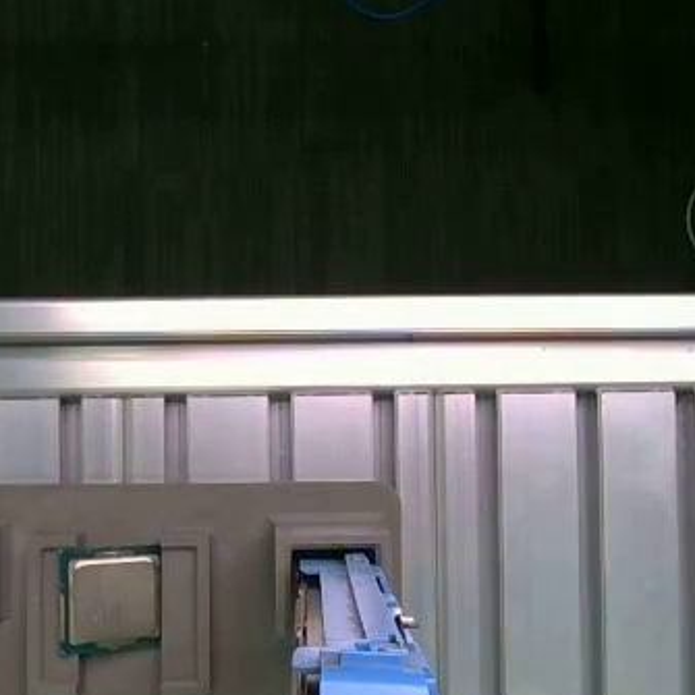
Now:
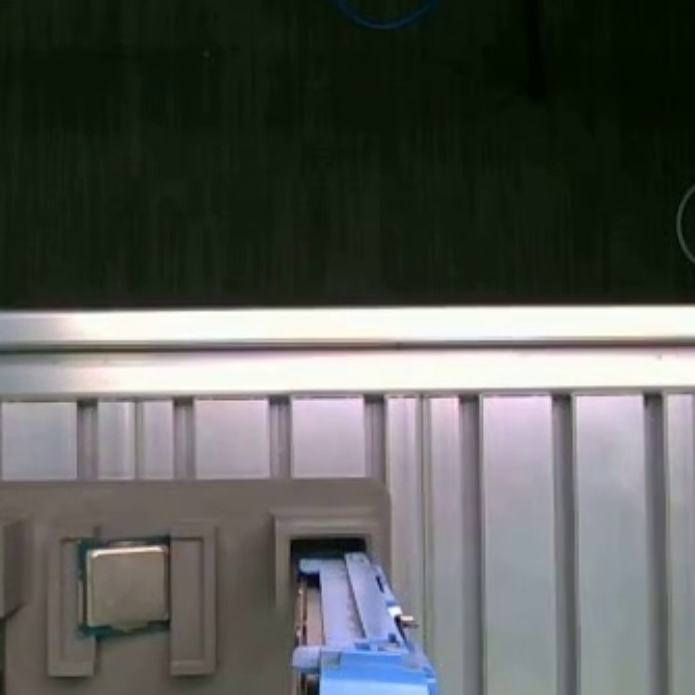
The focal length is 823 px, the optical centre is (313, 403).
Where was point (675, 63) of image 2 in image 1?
[684, 54]
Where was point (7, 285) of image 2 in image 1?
[0, 281]
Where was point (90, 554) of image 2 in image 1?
[72, 565]
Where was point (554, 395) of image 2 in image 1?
[578, 391]
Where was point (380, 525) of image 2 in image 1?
[390, 534]
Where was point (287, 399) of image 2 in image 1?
[288, 396]
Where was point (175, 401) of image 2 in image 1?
[166, 398]
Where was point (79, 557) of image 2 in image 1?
[61, 568]
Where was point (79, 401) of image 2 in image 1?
[62, 398]
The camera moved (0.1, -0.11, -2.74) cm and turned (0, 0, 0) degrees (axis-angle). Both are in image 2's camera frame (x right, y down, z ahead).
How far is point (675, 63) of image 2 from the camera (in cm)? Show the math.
Match in image 1: (684, 54)
Lens distortion: small
With the camera's turn undone = (684, 54) rotated by (0, 0, 0) degrees = (684, 54)
Parallax in x = 684 − 675 = 9 px, too small to triangulate
Depth ≈ 118.8 cm
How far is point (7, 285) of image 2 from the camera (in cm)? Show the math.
Match in image 1: (0, 281)
Lens distortion: small
With the camera's turn undone = (0, 281) rotated by (0, 0, 0) degrees = (0, 281)
Parallax in x = 0 − 7 = -7 px, too small to triangulate
Depth ≈ 111.3 cm
